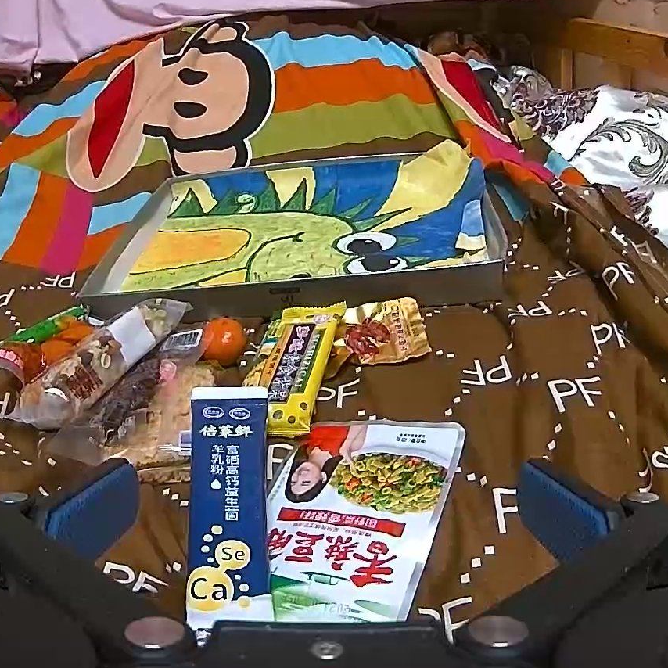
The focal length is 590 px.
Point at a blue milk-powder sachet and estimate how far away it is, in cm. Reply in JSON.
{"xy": [227, 502], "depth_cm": 27.9}
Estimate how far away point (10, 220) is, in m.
0.58
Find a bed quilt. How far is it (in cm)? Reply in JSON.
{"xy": [594, 409], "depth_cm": 28.2}
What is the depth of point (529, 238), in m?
0.50
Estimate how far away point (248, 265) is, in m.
0.54
